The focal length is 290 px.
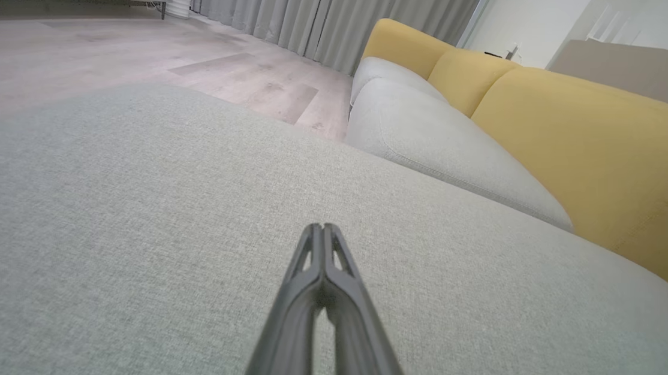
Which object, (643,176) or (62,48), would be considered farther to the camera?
(62,48)

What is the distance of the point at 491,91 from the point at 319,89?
1.278 m

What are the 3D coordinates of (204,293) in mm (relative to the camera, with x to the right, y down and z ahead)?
(-76, 62, 163)

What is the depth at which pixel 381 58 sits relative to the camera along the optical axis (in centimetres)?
270.5

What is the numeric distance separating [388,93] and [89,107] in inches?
40.76

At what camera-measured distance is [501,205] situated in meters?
0.479

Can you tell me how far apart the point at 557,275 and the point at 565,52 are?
1.798 meters

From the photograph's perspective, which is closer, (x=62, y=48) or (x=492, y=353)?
(x=492, y=353)

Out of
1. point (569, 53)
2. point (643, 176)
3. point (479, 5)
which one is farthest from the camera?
point (479, 5)

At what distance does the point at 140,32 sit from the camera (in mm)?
1917

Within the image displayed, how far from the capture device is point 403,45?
2617 mm

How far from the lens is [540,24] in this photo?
6.245 ft

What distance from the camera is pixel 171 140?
0.281 meters

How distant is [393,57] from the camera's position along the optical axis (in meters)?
2.677

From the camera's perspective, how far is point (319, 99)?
6.983 feet

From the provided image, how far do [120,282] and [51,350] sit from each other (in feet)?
0.138

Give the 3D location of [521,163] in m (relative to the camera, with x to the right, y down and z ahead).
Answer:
(0.669, -0.086, 1.076)

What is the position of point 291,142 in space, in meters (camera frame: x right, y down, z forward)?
(-0.055, -0.057, 0.377)

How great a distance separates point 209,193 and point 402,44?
2.769m

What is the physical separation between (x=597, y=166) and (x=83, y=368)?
1061 mm

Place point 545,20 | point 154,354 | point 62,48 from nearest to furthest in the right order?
point 154,354
point 62,48
point 545,20

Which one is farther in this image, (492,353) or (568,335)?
(568,335)

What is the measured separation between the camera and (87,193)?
0.631ft
